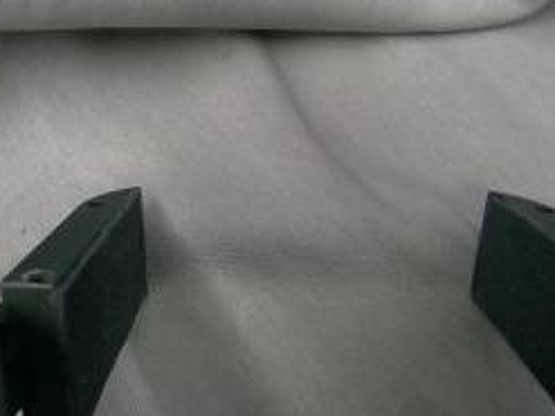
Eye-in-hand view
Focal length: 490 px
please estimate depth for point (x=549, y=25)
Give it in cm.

I'd say 13.8 centimetres.

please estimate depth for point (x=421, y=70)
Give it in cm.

I'd say 12.4 centimetres.

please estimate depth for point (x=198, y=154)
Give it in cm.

I'd say 11.8 centimetres.

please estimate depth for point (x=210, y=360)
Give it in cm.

I'd say 10.9 centimetres.

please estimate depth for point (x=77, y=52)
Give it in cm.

I'd say 13.1 centimetres.

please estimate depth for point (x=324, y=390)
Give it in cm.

I'd say 10.7 centimetres.

